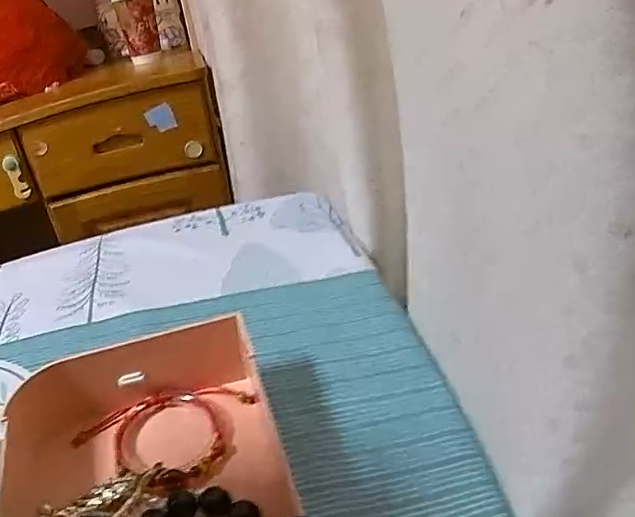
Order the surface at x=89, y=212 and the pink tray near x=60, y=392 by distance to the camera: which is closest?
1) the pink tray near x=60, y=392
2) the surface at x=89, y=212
1)
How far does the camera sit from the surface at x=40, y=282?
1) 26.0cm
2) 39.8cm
2)
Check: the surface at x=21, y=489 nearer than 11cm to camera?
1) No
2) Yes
1)
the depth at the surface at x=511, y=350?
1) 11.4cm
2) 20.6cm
2)
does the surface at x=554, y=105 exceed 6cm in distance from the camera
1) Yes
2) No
1)
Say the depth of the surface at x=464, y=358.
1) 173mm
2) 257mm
2)
